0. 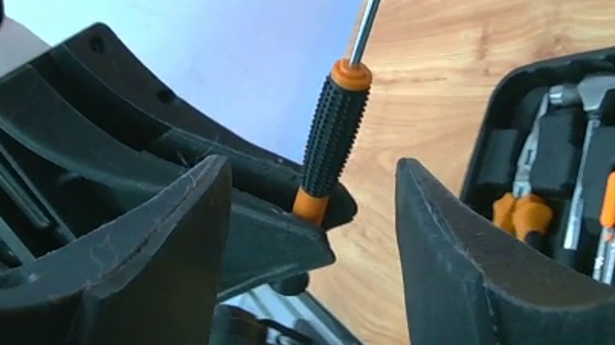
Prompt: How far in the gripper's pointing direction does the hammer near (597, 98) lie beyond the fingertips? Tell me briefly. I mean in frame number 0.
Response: 14.3cm.

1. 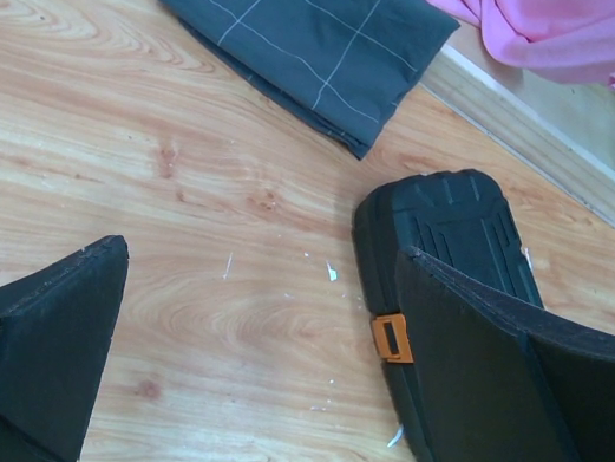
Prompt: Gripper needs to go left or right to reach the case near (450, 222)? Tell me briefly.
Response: right

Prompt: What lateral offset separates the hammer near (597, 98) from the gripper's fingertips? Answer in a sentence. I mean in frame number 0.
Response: That's 15.9cm to the right.

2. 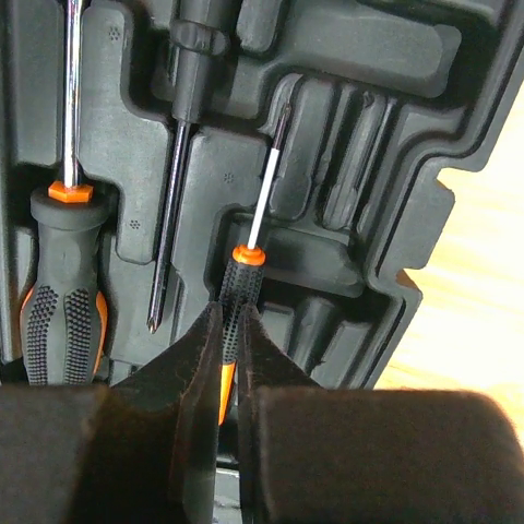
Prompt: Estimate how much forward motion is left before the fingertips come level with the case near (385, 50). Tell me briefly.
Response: About 4.7cm along the axis.

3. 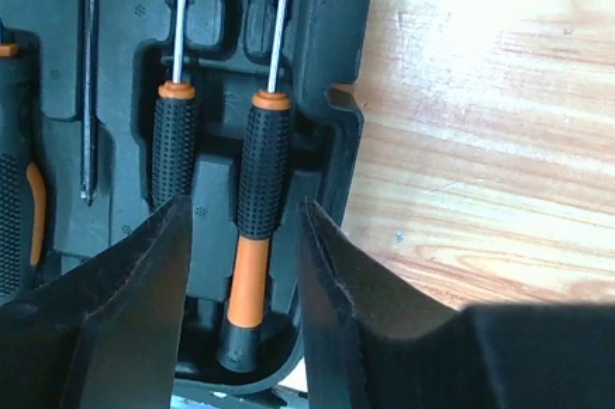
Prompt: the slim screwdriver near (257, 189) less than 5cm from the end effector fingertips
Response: yes

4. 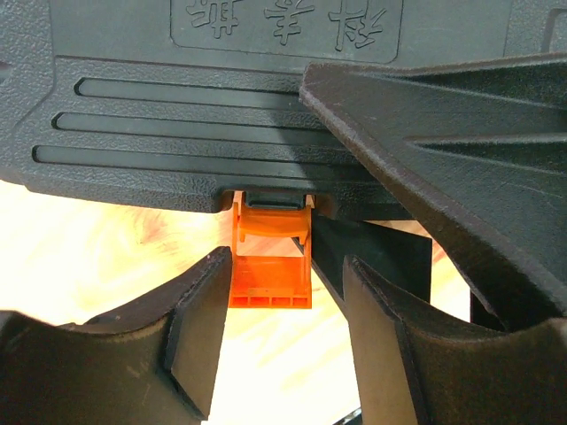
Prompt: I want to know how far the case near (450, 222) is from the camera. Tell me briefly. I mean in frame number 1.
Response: Approximately 37.8cm.

